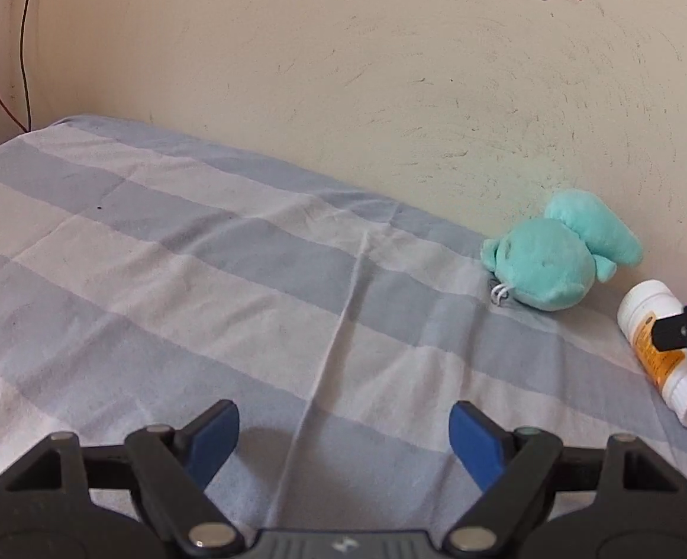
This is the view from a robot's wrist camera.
Q: Order the surface at (345, 333) and the surface at (183, 15) by distance to the camera: which is closest?
A: The surface at (345, 333)
Q: At what distance from the camera does the surface at (639, 272) appear? Measure in meters.
A: 0.338m
Q: Tell me the distance from the viewpoint to the surface at (433, 492). Measure in meters.
A: 0.155m
Q: Report the point-to-point distance between the surface at (183, 15) and the surface at (433, 492). Measure in meters.
A: 0.417m
Q: Need the closer of the surface at (532, 400) and the surface at (24, 462) to the camera.
A: The surface at (24, 462)
Q: How far away from the viewer does the surface at (73, 490) sit? Measure in meters.
A: 0.064m
Q: How far from the surface at (532, 400) is the surface at (639, 272)? Measure in meters.
A: 0.229m
Q: Tell me how far it is between the surface at (345, 333) and the surface at (73, 490). Measure in meters.
A: 0.164m
